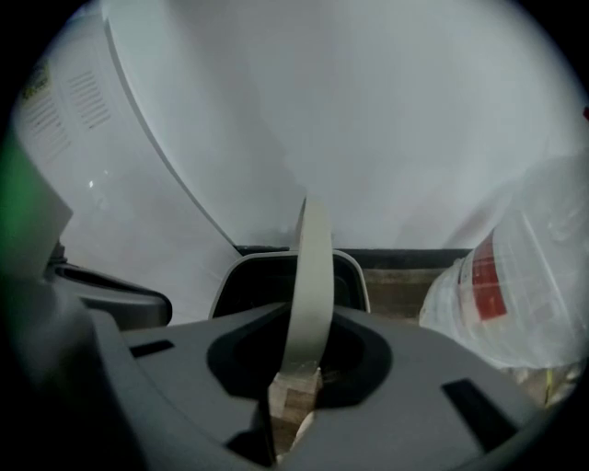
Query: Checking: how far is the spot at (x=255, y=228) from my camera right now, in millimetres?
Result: Around 340 millimetres.
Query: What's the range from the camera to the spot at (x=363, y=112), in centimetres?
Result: Around 12 centimetres.
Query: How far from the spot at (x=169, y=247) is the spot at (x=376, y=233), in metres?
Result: Around 0.44 metres.
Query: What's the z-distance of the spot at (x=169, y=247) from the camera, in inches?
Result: Around 9 inches.
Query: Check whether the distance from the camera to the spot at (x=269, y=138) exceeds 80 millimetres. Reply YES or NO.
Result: YES.
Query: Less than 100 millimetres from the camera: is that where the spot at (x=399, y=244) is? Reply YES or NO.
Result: NO.
